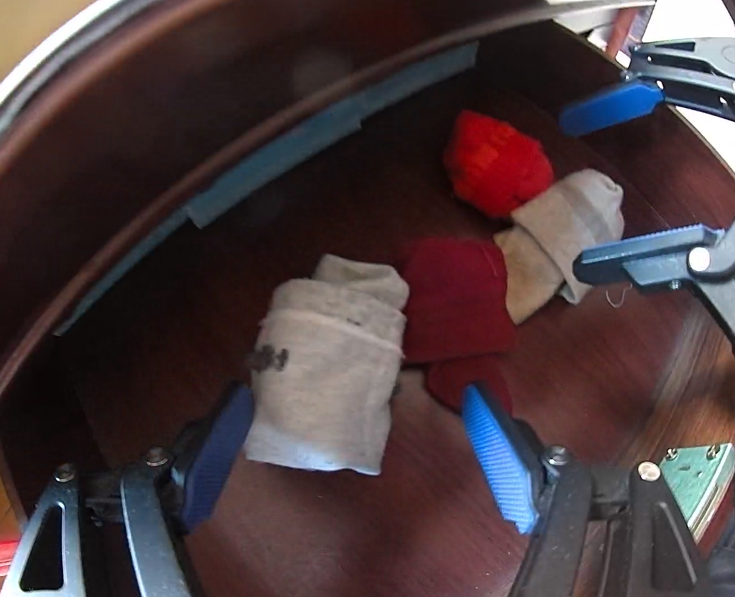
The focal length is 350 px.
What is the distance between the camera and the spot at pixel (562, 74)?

Roughly 0.176 m

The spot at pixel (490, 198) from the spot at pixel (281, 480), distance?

Roughly 0.169 m

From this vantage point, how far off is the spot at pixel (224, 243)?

Roughly 0.180 m

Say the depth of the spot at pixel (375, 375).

Roughly 0.120 m

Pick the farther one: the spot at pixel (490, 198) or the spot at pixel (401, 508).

The spot at pixel (490, 198)

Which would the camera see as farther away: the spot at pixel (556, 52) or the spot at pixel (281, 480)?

The spot at pixel (556, 52)

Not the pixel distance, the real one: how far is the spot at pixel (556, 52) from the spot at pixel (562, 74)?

Roughly 0.017 m

